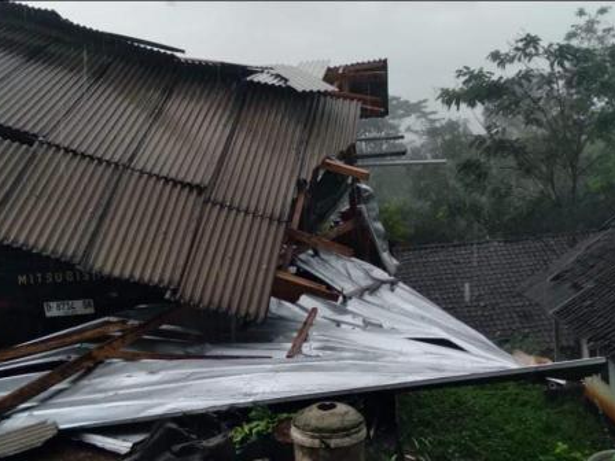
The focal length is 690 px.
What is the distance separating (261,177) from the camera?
7784 millimetres

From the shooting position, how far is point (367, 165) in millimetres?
17479

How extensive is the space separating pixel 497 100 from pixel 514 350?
10.6m

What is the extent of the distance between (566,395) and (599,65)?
13930 mm

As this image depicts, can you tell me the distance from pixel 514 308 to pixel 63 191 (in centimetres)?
1460

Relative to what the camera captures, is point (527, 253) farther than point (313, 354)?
Yes

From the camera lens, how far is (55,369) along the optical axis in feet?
19.4

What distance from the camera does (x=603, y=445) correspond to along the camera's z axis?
1113 centimetres

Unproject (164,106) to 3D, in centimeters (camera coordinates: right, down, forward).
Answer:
(-178, -154, 847)

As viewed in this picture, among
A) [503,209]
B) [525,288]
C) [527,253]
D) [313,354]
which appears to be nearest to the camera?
[313,354]

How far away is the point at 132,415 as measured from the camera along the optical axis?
16.9 ft

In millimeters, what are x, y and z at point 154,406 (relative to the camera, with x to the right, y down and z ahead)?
(-1180, 1360, 5266)

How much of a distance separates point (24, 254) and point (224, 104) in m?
3.05

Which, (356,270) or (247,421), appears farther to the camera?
(356,270)

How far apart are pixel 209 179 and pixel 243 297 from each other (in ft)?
5.05

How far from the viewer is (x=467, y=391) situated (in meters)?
11.9

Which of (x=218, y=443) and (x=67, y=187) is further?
(x=67, y=187)

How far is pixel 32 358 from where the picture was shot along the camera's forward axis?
21.3 ft

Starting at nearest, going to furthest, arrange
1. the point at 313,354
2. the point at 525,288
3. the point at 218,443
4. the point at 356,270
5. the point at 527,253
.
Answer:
the point at 218,443 → the point at 313,354 → the point at 356,270 → the point at 525,288 → the point at 527,253

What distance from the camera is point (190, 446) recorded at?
15.3 feet

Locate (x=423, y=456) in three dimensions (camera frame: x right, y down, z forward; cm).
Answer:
(101, 196, 600)

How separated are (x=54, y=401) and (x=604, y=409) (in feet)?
35.0

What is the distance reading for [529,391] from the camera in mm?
13038
